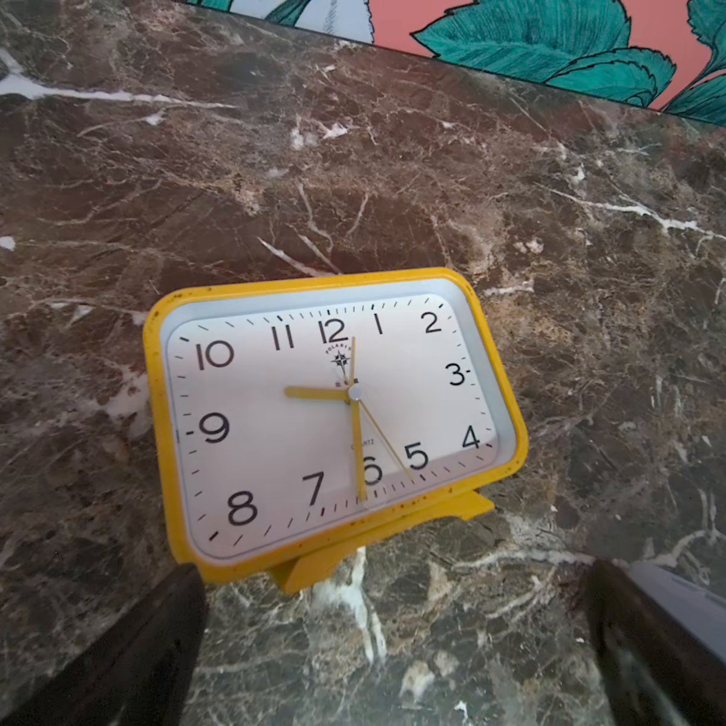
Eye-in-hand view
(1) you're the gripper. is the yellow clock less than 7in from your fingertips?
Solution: yes
